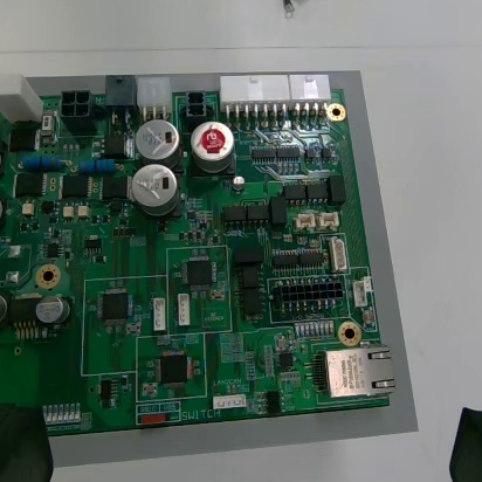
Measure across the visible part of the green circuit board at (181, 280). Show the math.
True size ≈ 13.6 cm
Endpoints: (173, 94), (188, 422)
Size in the image = √((188 - 173)² + (422 - 94)²) = 328 px
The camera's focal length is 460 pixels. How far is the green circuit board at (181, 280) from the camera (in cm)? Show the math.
Distance = focal length × true size / size in the image = 460 × 13.6 / 328 = 19.1 cm
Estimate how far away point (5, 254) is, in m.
0.184
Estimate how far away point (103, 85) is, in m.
0.203
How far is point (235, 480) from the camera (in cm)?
28.8
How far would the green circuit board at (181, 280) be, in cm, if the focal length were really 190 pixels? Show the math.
Distance = focal length × true size / size in the image = 190 × 13.6 / 328 = 7.9 cm
